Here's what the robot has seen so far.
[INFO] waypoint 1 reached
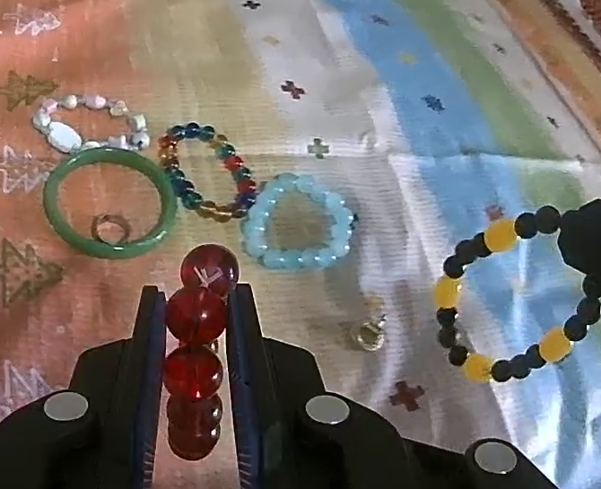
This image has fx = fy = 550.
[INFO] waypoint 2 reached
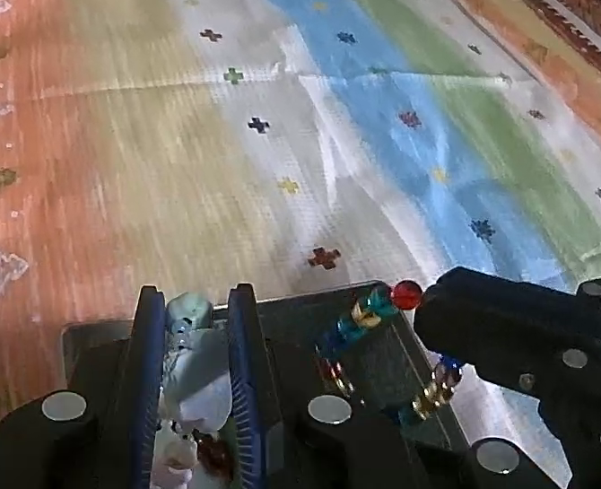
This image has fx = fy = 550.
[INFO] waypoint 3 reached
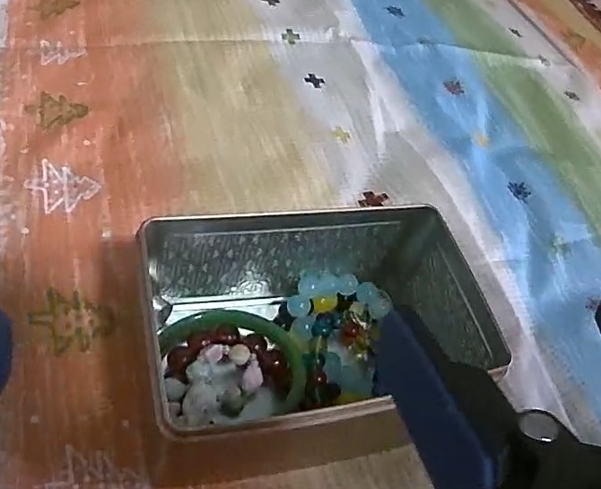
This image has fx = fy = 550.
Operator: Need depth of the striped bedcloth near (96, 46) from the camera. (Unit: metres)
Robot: 0.365 meters.
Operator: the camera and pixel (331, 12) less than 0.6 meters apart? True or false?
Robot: True.
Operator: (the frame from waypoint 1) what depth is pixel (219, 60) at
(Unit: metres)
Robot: 0.385 meters.
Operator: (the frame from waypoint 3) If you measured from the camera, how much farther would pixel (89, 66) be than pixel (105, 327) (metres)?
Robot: 0.106 meters.
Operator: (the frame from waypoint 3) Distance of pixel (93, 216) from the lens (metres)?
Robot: 0.278 meters.
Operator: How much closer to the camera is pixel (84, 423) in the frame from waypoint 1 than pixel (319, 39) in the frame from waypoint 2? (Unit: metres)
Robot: 0.414 meters.
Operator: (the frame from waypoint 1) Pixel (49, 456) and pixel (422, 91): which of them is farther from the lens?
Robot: Pixel (422, 91).
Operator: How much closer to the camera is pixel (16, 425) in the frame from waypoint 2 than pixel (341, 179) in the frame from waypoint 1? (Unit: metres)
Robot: 0.292 meters.
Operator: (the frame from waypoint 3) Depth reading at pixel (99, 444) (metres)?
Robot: 0.208 meters.
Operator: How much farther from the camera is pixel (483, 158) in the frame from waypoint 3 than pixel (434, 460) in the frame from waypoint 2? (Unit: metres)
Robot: 0.337 meters.
